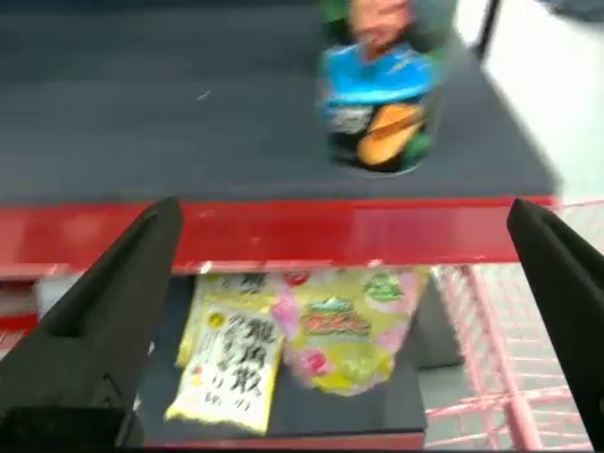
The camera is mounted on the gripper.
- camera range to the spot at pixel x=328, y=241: 24.3 centimeters.
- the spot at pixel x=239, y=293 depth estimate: 66.1 centimeters.
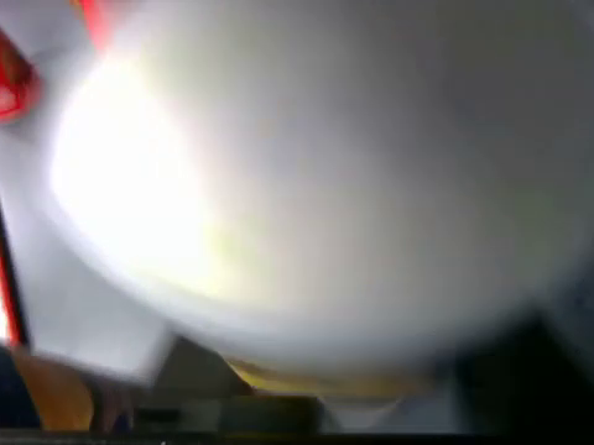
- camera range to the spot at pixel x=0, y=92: 35.9 centimeters.
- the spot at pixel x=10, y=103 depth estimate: 36.8 centimeters.
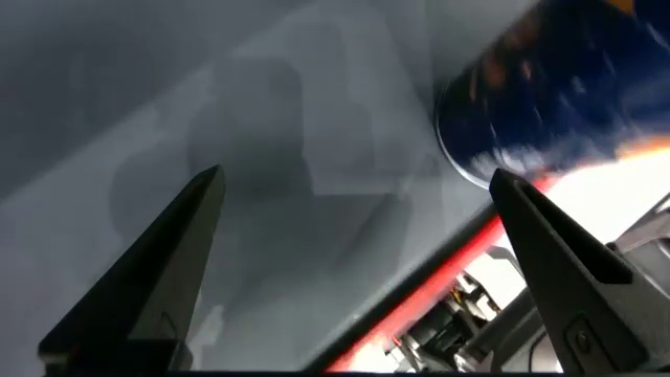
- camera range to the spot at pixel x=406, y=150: 16.9 centimeters.
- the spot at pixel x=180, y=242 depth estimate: 9.0 centimeters.
